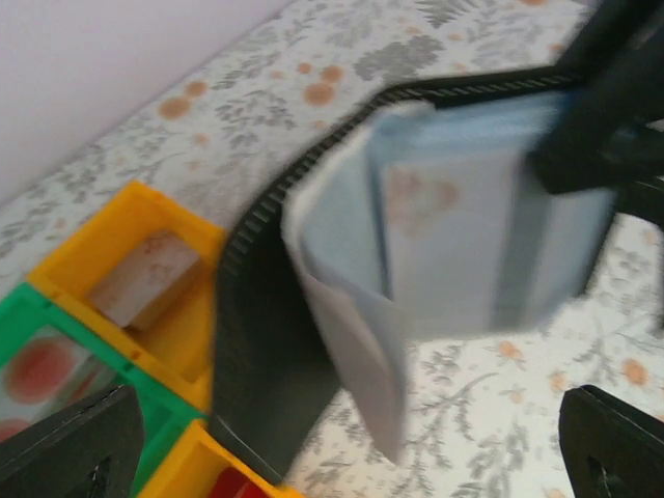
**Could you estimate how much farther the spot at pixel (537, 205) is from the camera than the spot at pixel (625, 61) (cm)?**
approximately 3.0 centimetres

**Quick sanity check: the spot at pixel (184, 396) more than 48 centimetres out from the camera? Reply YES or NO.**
NO

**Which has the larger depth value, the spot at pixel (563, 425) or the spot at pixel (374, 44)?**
the spot at pixel (374, 44)

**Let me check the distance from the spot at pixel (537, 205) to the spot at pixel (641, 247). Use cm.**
approximately 39.6 centimetres

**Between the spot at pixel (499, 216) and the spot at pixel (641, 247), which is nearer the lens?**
the spot at pixel (499, 216)

